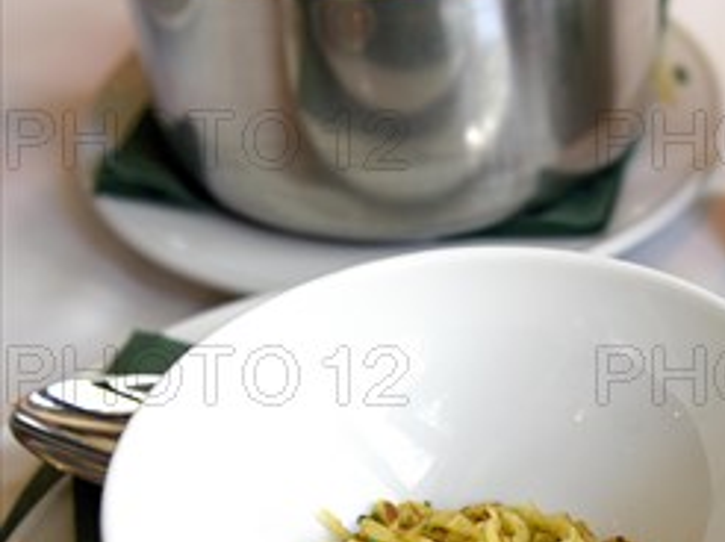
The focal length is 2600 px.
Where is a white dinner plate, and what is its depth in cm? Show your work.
Pixel: (302, 260)
Edge pixels: (107, 225), (714, 148)
Apparent size = sqrt((714 - 107)**2 + (225 - 148)**2) = 612 px
True size ~ 17.8 cm
Distance from the camera = focal length * true size / apparent size = 2600 * 17.8 / 612 = 75.6 cm
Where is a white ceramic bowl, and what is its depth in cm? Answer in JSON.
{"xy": [458, 437], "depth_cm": 65.5}
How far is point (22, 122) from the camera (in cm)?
83.2
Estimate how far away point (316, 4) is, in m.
0.682
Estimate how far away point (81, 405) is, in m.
0.632
